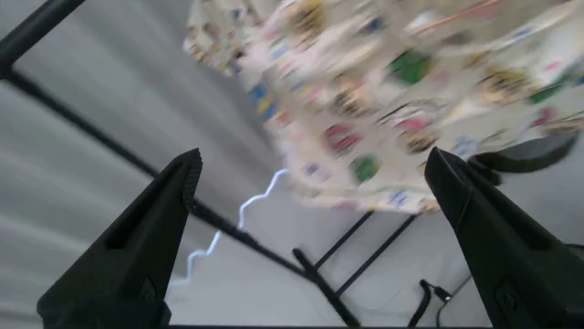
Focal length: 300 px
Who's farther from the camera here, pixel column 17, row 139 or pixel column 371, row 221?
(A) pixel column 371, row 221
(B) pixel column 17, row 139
(A)
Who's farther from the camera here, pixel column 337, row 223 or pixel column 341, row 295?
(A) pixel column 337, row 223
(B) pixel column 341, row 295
(A)
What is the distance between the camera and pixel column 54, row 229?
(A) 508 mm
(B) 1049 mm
(B)
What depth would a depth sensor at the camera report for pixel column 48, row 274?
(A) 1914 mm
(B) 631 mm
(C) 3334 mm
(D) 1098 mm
(D)
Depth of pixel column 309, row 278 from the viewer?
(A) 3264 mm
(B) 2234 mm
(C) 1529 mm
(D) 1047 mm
(D)
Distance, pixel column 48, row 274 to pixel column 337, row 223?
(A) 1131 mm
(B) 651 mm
(A)
